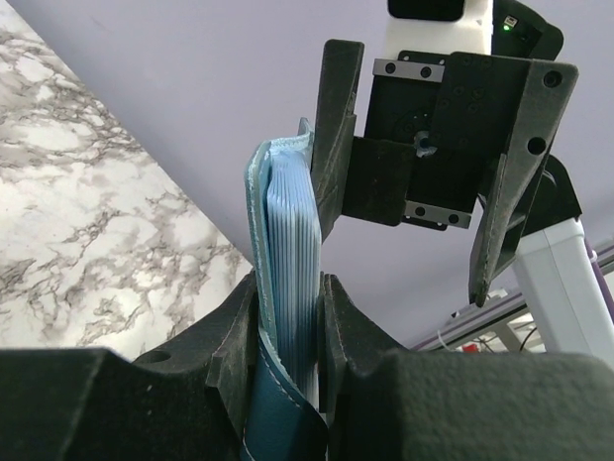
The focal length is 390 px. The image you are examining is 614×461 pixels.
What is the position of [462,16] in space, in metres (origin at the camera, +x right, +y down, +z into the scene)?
(0.085, -0.117, 0.211)

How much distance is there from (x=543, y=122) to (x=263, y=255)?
0.509 ft

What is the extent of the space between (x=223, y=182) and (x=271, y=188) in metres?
0.600

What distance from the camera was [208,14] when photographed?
0.581m

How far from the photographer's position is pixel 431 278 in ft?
2.282

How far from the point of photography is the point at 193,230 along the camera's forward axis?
2.049ft

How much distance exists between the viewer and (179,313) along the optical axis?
503mm

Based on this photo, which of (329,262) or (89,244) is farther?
(329,262)

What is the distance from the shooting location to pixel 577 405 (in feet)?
0.100

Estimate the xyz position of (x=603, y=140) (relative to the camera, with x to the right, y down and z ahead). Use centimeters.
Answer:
(42.9, -13.0, 55.2)

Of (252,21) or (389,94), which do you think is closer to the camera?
(389,94)

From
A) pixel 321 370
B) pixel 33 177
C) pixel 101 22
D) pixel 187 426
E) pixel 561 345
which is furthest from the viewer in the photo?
pixel 101 22

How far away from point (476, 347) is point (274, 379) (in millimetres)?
705

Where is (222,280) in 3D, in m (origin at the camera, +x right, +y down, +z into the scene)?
(-0.133, 0.078, 0.610)

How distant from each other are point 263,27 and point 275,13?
0.026m

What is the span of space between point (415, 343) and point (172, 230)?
0.486m

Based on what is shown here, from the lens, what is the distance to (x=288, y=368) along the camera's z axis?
0.110 meters

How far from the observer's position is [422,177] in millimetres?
238

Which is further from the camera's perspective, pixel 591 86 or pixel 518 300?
pixel 518 300

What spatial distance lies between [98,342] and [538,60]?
435 mm

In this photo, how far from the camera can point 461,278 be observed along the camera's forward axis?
0.686 metres

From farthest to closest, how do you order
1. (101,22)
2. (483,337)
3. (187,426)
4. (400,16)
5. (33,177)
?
1. (483,337)
2. (101,22)
3. (33,177)
4. (400,16)
5. (187,426)

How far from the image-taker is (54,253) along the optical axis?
41.3 cm
